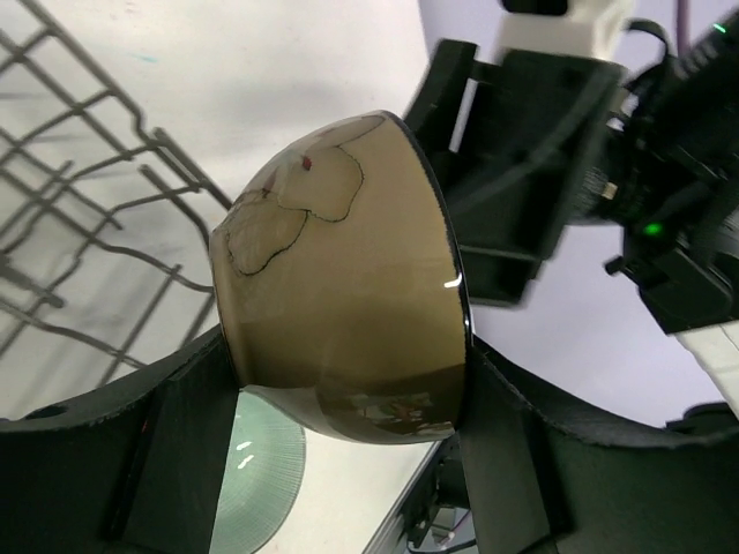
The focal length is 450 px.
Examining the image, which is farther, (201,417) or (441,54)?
(441,54)

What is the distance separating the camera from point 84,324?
276mm

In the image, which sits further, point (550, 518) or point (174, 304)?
point (174, 304)

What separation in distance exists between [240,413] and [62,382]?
0.392 ft

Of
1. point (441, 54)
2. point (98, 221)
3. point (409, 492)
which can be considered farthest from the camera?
point (409, 492)

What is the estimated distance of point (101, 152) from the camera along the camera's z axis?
0.29 m

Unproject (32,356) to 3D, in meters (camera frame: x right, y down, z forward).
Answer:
(-0.190, 0.043, 0.253)

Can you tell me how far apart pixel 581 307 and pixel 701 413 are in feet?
1.14

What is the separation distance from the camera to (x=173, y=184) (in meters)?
0.33

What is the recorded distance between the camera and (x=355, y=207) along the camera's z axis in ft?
0.37

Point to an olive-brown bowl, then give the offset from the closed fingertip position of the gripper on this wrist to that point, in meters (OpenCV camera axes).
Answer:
(346, 277), offset (0.001, -0.018, -0.041)

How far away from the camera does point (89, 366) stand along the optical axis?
278 millimetres

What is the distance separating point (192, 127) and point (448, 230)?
12.11 inches

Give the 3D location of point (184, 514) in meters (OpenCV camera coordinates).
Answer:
(-0.039, 0.050, 0.095)

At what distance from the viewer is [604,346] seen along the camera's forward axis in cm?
76.7

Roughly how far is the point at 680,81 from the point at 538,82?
0.09 meters

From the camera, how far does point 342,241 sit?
110mm

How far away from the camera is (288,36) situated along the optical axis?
45.1cm
